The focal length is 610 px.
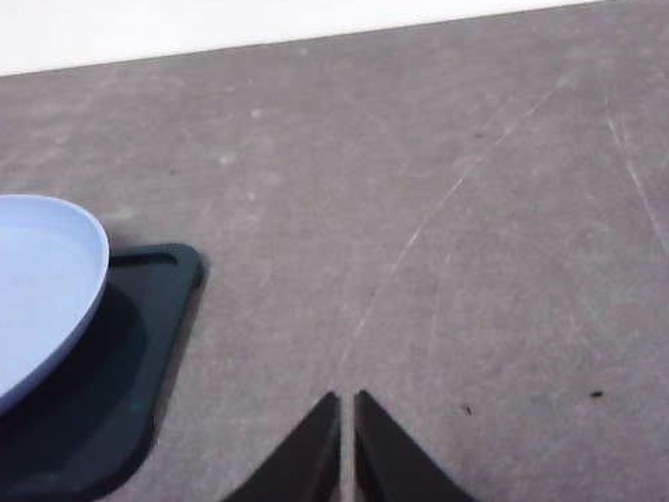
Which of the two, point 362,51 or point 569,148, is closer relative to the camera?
point 569,148

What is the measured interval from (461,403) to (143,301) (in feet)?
0.569

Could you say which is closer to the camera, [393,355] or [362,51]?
[393,355]

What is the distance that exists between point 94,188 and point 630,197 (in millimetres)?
357

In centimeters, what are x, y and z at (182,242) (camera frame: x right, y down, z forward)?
(-9.2, -0.5, 37.6)

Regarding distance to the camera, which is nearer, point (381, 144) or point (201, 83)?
point (381, 144)

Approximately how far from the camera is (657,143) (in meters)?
0.406

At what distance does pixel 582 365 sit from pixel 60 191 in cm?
36.9

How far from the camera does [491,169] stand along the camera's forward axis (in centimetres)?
40.4

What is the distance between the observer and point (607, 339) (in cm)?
27.0

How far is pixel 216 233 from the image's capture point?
380 millimetres

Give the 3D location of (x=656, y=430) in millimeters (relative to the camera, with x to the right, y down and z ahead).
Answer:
(121, 68, 230)

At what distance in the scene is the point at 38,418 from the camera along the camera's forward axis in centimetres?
26.8

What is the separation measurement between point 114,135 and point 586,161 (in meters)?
0.370

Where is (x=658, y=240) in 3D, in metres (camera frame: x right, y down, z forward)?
(0.171, -0.006, 0.323)

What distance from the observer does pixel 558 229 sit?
0.342 meters

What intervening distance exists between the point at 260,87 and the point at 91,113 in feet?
0.506

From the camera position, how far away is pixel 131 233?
39.2cm

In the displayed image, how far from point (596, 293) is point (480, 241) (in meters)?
0.069

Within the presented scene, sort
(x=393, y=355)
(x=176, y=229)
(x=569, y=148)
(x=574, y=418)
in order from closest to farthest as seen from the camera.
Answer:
(x=574, y=418), (x=393, y=355), (x=176, y=229), (x=569, y=148)

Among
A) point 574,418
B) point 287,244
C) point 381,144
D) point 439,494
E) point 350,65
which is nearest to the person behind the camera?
point 439,494

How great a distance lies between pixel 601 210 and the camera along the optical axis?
0.352 m

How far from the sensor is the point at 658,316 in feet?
0.912
